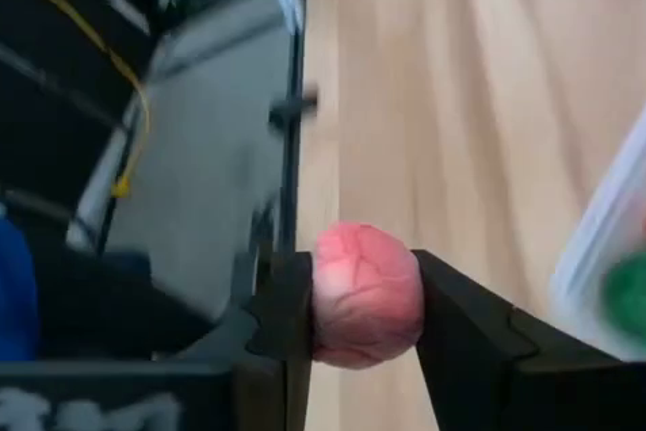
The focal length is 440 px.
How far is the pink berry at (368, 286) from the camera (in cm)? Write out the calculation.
Actual span ≈ 3.0 cm
Edge pixels: (368, 225), (368, 367)
Span in the image = 367 - 225 = 142 px
Depth = focal length * actual span / span in the image = 440 * 3.0 / 142 = 9.3 cm
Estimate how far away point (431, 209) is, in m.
0.310
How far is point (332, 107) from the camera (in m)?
0.397
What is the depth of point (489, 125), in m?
0.311
